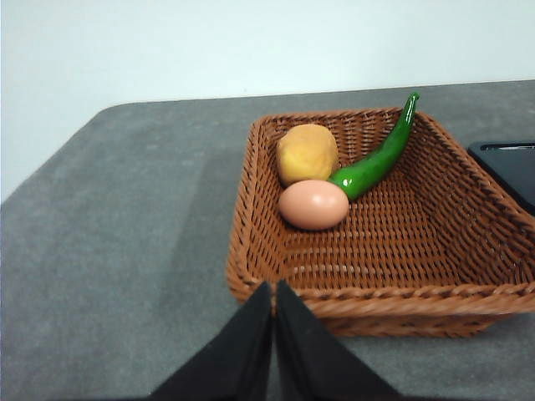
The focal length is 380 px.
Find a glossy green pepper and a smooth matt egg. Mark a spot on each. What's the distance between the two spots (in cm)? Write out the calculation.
Glossy green pepper: at (380, 157), depth ≈ 38.1 cm
Smooth matt egg: at (314, 205), depth ≈ 30.9 cm
Gap in the image plane ≈ 8.7 cm
Depth gap = 38.1 - 30.9 = 7.2 cm
Distance = √(gap in the image plane² + depth gap²) = √(8.7² + 7.2²) = 11.3 cm
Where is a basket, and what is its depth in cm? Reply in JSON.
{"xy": [435, 251], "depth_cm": 30.5}
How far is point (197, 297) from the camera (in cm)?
28.6
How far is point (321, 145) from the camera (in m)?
0.36
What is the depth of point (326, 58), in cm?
68.6
